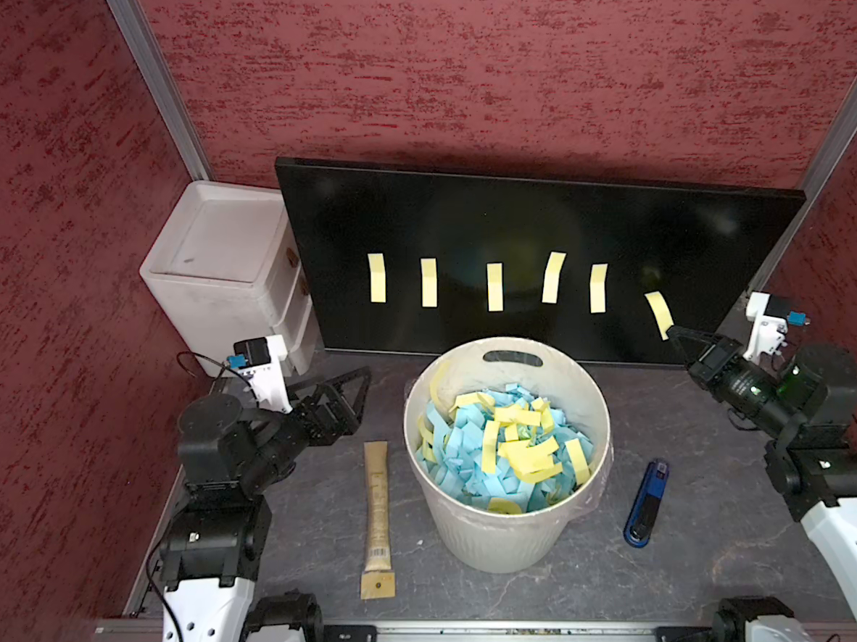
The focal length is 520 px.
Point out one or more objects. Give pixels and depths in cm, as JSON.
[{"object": "beige plastic waste bin", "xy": [487, 540], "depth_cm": 68.7}]
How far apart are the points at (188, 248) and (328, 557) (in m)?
0.60
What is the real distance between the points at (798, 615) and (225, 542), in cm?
67.6
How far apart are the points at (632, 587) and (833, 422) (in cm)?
43.6
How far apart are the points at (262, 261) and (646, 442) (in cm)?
76.7
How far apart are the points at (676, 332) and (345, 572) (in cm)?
62.0
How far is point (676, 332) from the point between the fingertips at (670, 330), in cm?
1.0
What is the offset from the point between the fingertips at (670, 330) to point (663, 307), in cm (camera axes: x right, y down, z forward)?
-0.5, -3.1, 1.4
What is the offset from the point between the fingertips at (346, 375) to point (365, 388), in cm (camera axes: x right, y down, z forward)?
3.5, 1.1, -4.5
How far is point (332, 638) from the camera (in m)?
0.76
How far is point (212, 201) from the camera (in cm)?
103.6
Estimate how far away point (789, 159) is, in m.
1.02
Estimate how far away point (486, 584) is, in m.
0.82
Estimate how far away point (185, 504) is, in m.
0.51
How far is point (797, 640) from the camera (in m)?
0.59
